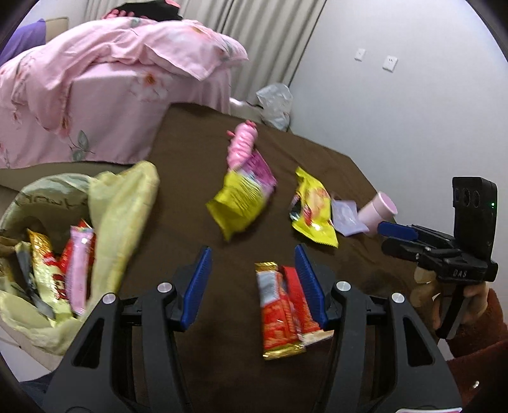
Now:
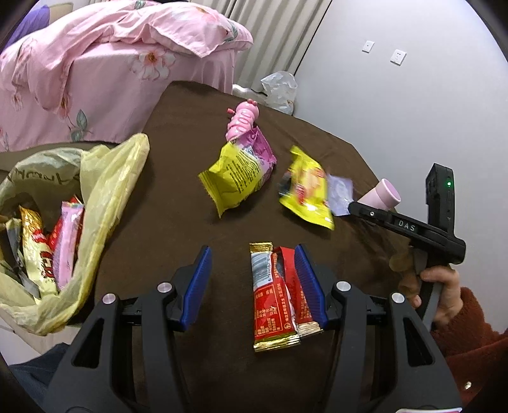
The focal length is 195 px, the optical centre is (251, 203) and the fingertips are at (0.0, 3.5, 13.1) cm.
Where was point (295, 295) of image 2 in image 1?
[299, 309]
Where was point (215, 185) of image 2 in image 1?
[221, 212]
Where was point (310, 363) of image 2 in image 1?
[316, 368]
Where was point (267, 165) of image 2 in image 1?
[268, 187]
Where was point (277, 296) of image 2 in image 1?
[282, 311]
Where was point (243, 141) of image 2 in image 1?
[244, 167]
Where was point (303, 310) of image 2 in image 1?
[306, 322]
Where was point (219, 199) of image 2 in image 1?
[226, 225]
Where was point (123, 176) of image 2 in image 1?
[135, 207]
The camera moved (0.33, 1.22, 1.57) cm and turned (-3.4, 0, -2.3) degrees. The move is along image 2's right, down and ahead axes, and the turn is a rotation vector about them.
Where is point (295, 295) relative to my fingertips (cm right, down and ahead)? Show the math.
Same point in image 1: (299, 309)
Lens distortion: too large to triangulate
Depth by eye ≈ 12.6 cm
Right of the camera ≈ 3.1 cm
Down from the camera ≈ 6.6 cm
From the fingertips = (right, down, depth) - fingertips = (3.1, 6.6, 12.6) - (0.0, 3.5, 13.1) = (3.1, 3.1, -0.5) cm
Would the fingertips close on that exact spot? no
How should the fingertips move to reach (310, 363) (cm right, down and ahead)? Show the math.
Same point in image 1: (316, 368)
Lens distortion: too large to triangulate
Depth by eye ≈ 11.6 cm
Right of the camera ≈ 5.0 cm
Down from the camera ≈ 13.4 cm
From the fingertips = (right, down, depth) - fingertips = (5.0, 13.4, 11.6) - (0.0, 3.5, 13.1) = (5.0, 9.9, -1.5) cm
Would the fingertips close on that exact spot? no
